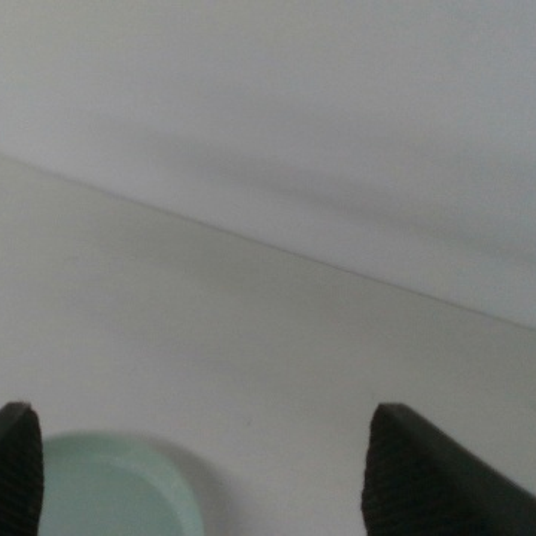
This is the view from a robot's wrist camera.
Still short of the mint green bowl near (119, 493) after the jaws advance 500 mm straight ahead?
no
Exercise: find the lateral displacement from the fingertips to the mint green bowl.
left: 46 mm
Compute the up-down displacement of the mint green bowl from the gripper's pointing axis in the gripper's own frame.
down: 259 mm
